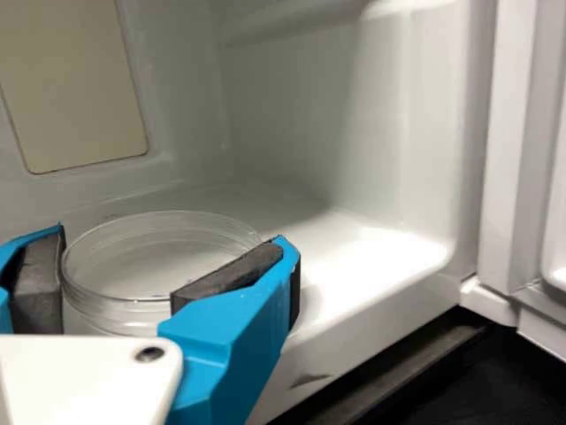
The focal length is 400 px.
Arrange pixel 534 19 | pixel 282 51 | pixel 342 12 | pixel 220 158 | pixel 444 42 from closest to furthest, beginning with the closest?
pixel 534 19, pixel 444 42, pixel 342 12, pixel 282 51, pixel 220 158

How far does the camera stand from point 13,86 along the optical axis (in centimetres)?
32.7

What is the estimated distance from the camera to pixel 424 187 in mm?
214

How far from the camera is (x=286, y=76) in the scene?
0.300 m

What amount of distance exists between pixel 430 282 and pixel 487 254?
33 mm

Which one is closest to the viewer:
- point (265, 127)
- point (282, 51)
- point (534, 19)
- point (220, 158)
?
point (534, 19)

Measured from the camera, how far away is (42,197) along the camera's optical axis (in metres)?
0.356

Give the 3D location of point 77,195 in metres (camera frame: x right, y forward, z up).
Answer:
(-0.187, 0.371, 0.013)

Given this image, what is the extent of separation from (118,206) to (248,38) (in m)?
0.194

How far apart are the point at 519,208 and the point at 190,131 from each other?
31.0 cm

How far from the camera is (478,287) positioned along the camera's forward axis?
220mm

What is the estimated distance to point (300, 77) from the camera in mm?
286

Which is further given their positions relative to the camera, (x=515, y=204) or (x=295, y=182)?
(x=295, y=182)

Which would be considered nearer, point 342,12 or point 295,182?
point 342,12

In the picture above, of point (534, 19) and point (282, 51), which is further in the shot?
point (282, 51)

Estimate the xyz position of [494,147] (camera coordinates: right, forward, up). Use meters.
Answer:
(0.099, 0.183, 0.029)

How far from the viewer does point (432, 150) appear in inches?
7.98

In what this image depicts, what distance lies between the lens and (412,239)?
0.743 ft

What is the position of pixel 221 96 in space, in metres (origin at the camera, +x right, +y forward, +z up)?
(-0.058, 0.403, 0.115)

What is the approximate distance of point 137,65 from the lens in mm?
372

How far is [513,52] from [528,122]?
29mm

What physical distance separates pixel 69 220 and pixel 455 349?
32.2cm
